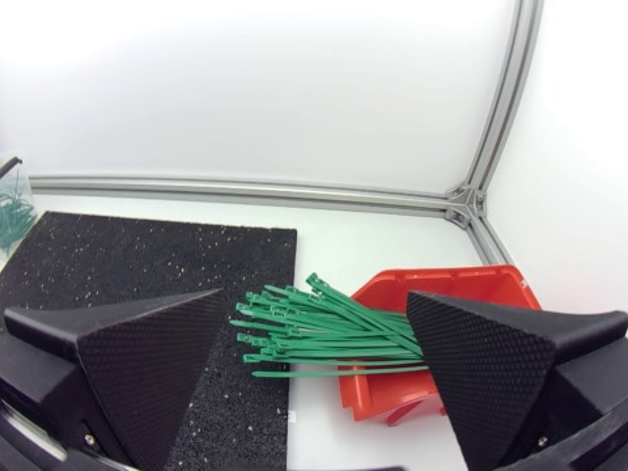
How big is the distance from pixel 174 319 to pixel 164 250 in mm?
430

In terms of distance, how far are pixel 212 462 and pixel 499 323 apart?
1.034 ft

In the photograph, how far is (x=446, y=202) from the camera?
58.5 centimetres

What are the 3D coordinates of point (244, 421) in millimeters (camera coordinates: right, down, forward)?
(-76, 203, 271)

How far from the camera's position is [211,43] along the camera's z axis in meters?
0.409

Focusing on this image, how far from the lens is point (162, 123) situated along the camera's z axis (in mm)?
506

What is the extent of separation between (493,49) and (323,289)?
0.517m

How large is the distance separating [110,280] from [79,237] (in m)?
0.157

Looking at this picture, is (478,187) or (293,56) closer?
(293,56)

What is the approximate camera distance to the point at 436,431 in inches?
10.94

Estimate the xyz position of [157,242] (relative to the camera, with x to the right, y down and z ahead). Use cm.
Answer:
(-26.7, 1.5, 45.8)

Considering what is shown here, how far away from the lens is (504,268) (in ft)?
1.057

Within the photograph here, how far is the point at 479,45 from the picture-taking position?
1.294ft

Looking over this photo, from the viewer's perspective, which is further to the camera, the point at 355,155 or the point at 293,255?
the point at 355,155

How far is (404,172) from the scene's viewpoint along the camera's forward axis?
22.98 inches

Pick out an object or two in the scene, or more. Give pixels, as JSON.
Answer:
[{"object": "ties", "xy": [321, 343]}, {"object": "red box", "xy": [450, 291]}]

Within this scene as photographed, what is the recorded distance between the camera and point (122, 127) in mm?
502
